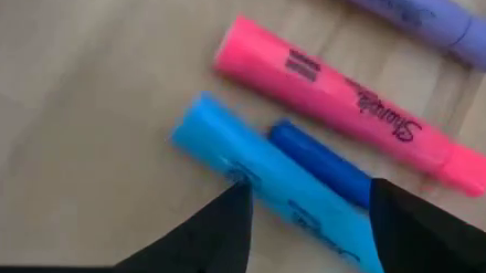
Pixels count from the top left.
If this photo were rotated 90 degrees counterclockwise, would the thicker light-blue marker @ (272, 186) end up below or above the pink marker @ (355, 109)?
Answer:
below
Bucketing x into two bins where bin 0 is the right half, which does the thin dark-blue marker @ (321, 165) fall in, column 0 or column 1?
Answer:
column 0
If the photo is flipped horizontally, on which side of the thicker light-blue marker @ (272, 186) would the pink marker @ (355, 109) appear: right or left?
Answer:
left
